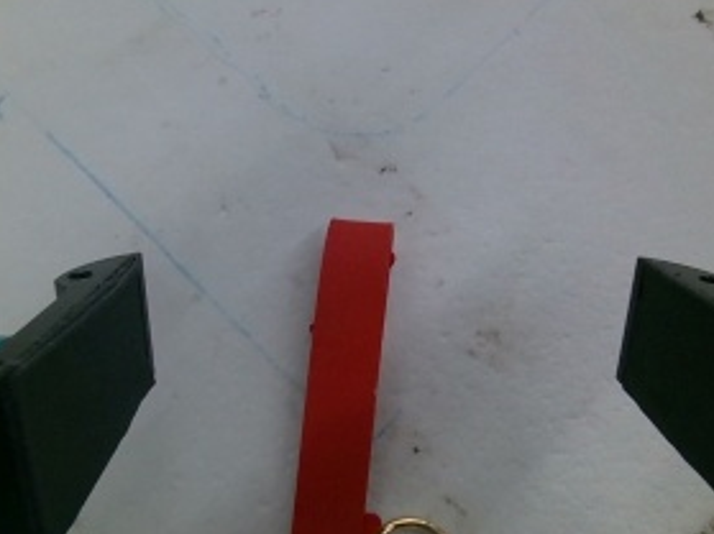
Question: Along the viewing direction, how far away is the strap near <344, 369>? In cm, please. Roughly is fine. Answer in JSON.
Answer: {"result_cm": 13}

Question: does the surface at <359, 279> sit further than 6cm away from the lens
Answer in JSON.
Answer: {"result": true}

Question: Depth reading at the surface at <510, 167>? In cm, please. Roughly is fine. Answer in JSON.
Answer: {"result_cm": 16}

Question: Give me the range from the camera to the surface at <357, 49>. In cm, please. Roughly is fine. Answer in JSON.
Answer: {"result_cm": 17}

Question: The surface at <298, 274> or the surface at <671, 14>: which one is nearer the camera? Answer in JSON.
Answer: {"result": "surface at <298, 274>"}

Question: Compute the depth of the surface at <65, 37> in camera coordinates. In cm, please. Roughly is fine. Answer in JSON.
Answer: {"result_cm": 17}

